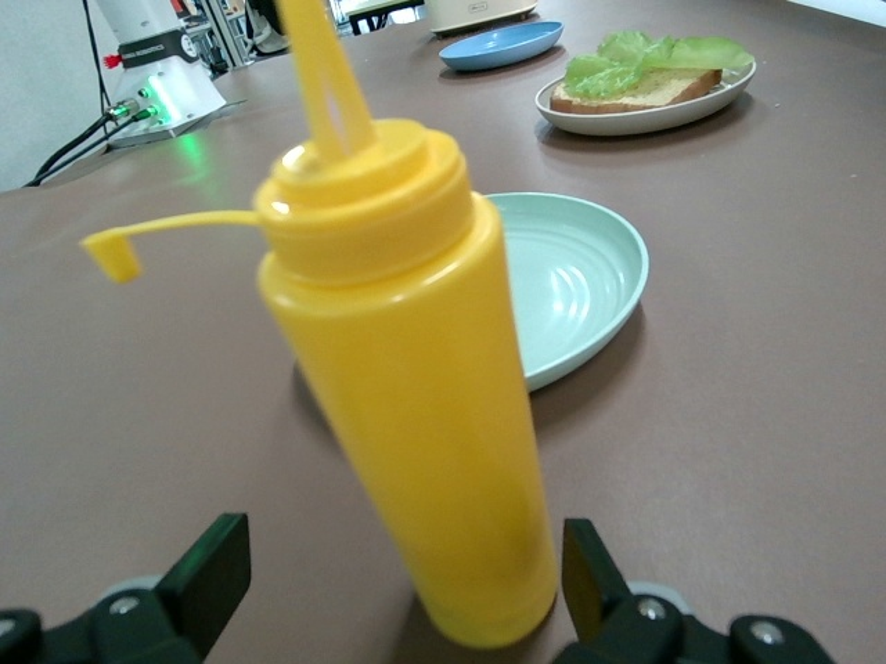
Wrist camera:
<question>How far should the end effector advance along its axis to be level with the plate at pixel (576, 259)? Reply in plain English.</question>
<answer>Along the gripper's pointing direction, the plate at pixel (576, 259) lies ahead of the fingertips by 165mm.</answer>
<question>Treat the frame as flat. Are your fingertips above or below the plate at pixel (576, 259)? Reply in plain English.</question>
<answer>In the frame, the fingertips are below the plate at pixel (576, 259).</answer>
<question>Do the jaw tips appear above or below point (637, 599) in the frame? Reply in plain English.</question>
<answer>The jaw tips appear above point (637, 599) in the frame.</answer>
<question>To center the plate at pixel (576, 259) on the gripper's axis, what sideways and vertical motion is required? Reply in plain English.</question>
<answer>You point straight at the plate at pixel (576, 259) after moving 90mm to the right and 86mm up.</answer>
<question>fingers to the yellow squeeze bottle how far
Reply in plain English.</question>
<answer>Straight-line range from the fingertips to the yellow squeeze bottle: 105mm.</answer>
